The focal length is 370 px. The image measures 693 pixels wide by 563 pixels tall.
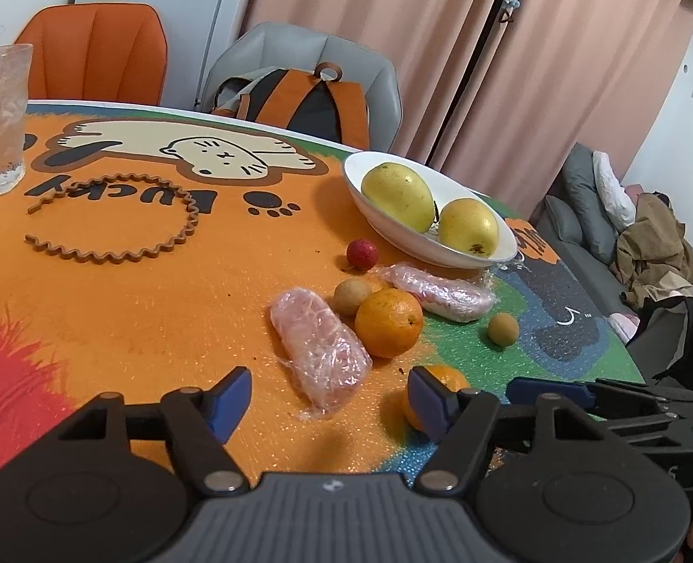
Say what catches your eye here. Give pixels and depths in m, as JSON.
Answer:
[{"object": "colourful cartoon tablecloth", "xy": [148, 312], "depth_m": 0.194}]

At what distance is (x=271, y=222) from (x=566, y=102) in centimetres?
200.0

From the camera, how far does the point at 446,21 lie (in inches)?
49.92

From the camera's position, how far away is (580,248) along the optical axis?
5.937 ft

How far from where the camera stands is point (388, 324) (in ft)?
0.695

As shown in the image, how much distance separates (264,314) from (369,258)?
0.331 feet

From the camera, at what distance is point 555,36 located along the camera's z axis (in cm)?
128.6

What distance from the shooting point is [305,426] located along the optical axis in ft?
0.586

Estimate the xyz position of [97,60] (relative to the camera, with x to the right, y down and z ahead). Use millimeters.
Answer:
(-667, -607, 689)

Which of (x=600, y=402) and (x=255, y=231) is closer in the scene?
(x=600, y=402)

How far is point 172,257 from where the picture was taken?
0.236 meters

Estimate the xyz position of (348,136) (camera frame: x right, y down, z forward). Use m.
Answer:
(0.007, -0.308, 0.742)

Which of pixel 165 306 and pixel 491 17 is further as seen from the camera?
pixel 491 17

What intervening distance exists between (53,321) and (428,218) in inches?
12.26

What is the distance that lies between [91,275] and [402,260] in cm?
25.8

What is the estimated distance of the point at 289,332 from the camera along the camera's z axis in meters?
0.208

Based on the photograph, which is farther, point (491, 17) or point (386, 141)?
point (491, 17)

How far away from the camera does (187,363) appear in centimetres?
18.0
